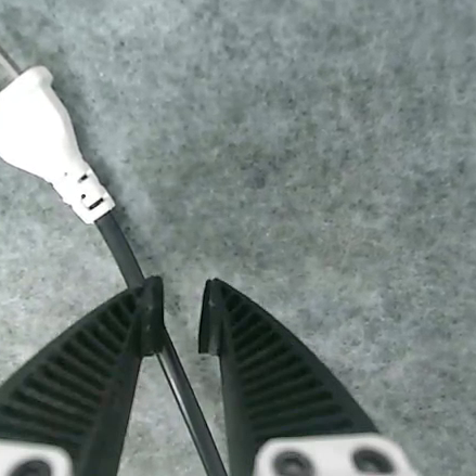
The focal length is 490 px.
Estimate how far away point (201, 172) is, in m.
0.131
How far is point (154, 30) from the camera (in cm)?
12.5
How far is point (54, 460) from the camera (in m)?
0.072
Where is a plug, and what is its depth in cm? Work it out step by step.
Pixel: (24, 123)
Edge pixels: (5, 161), (54, 92)
Apparent span = sqrt((54 - 5)^2 + (161 - 92)^2) = 85 px
True span: about 2.1 cm
Depth = focal length * true span / apparent span = 490 * 2.1 / 85 = 12.1 cm
